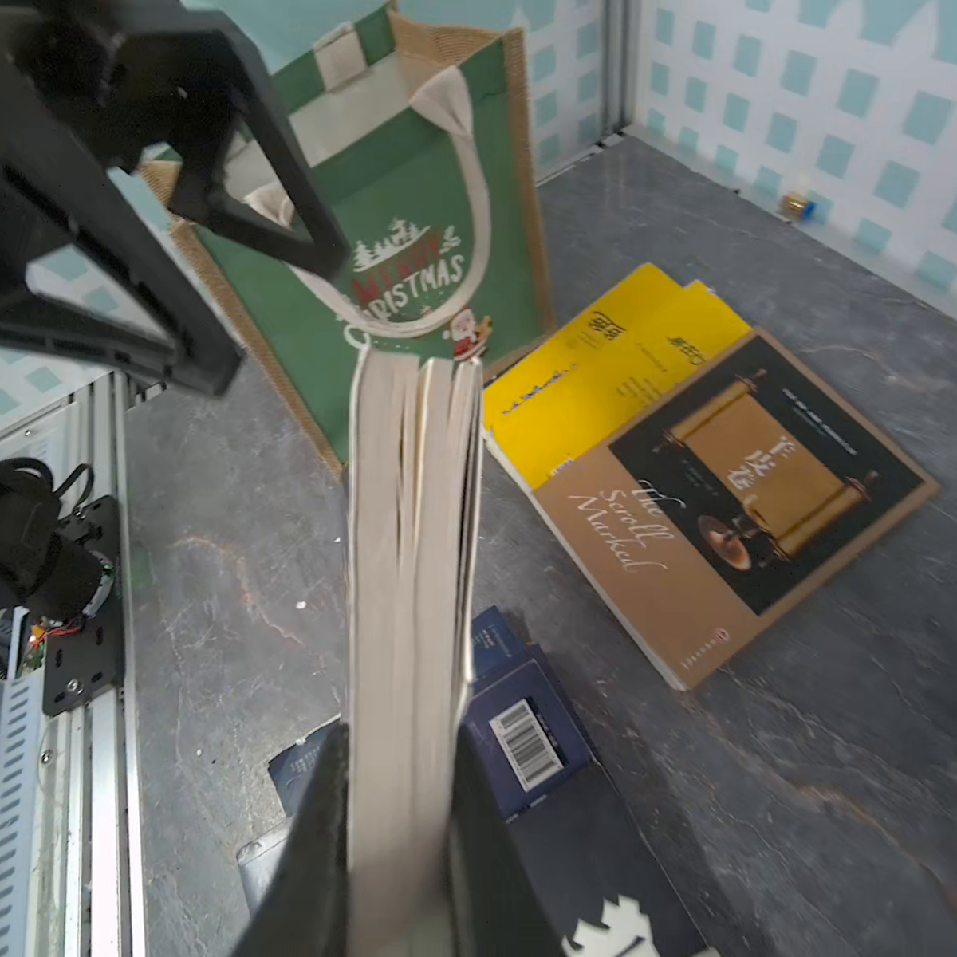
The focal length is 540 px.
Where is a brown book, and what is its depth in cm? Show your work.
Pixel: (748, 483)
Endpoints: (602, 596), (845, 402)
Span in the image = √((845 - 602)² + (596 - 402)²) = 311 px
Physical span ≈ 21.1 cm
Depth = focal length · physical span / span in the image = 540 · 21.1 / 311 = 36.6 cm
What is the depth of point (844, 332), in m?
0.43
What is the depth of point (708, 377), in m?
0.39
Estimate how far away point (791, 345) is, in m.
0.44
